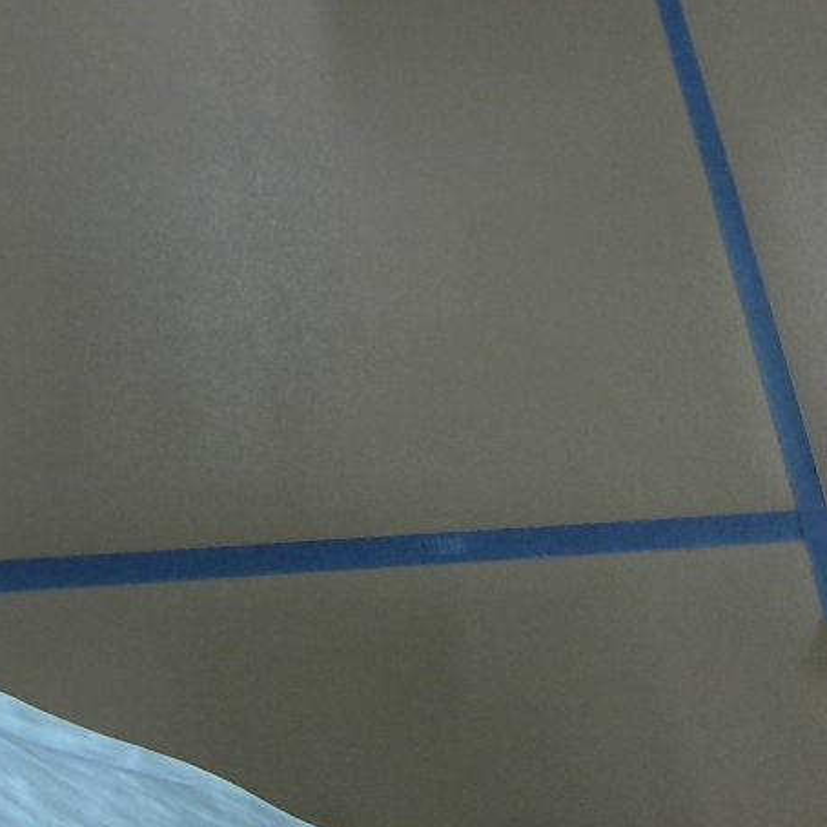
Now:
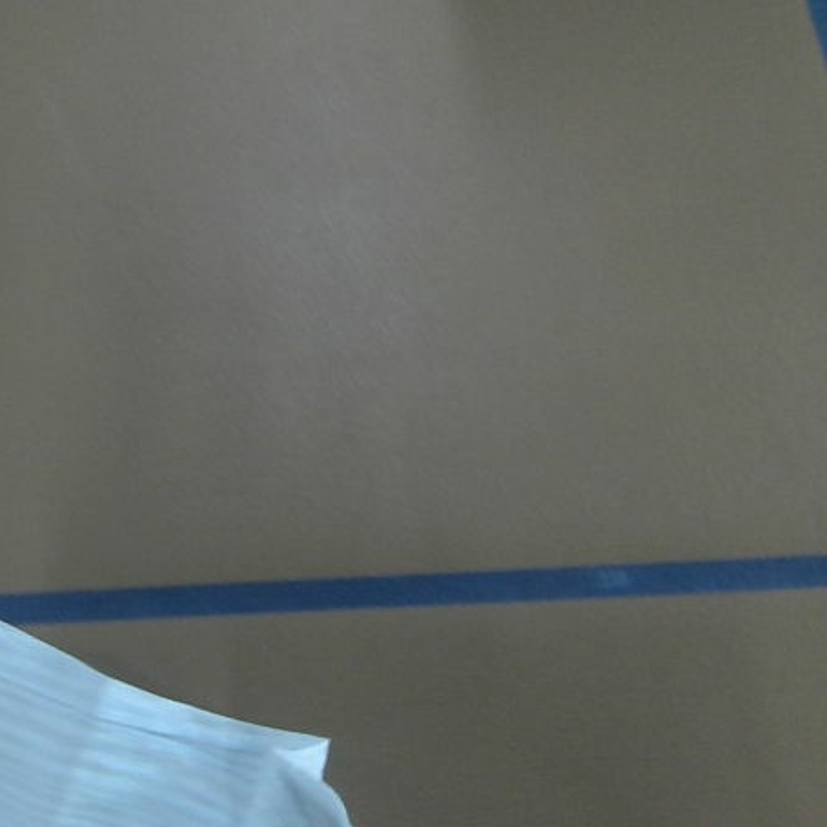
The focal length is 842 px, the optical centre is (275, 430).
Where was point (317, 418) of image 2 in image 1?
[161, 383]
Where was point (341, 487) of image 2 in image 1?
[182, 453]
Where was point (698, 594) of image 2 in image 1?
[530, 559]
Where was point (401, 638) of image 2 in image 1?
[237, 605]
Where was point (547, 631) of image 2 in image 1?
[383, 596]
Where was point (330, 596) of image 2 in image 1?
[166, 564]
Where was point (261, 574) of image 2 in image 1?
[96, 542]
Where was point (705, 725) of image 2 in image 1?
[532, 687]
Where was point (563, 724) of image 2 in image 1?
[395, 688]
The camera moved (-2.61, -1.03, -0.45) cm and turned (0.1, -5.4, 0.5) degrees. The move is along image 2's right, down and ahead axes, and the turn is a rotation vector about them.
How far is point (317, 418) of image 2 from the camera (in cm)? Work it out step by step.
In image 1: (161, 383)
Lens distortion: small
Without the rotation = (161, 383) rotated by (-0.1, 5.4, -0.5) degrees = (241, 386)
Shift in x = 241 - 317 = -76 px
Pixels from centre = 241 - 275 = -34 px
Depth = (focal length * move right - pixels from centre * move ahead) / shift = (842 * (-2.61) - (-34) * (-0.45)) / (-76) = (-2197.62 - 15.3) / (-76) = -2212.92 / (-76) = 29.1 cm
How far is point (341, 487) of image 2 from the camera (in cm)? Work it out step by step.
In image 1: (182, 453)
Lens distortion: small
Without the rotation = (182, 453) rotated by (-0.1, 5.4, -0.5) degrees = (262, 455)
Shift in x = 262 - 341 = -79 px
Pixels from centre = 262 - 275 = -13 px
Depth = (focal length * move right - pixels from centre * move ahead) / shift = (842 * (-2.61) - (-13) * (-0.45)) / (-79) = (-2197.62 - 5.85) / (-79) = -2203.47 / (-79) = 27.9 cm
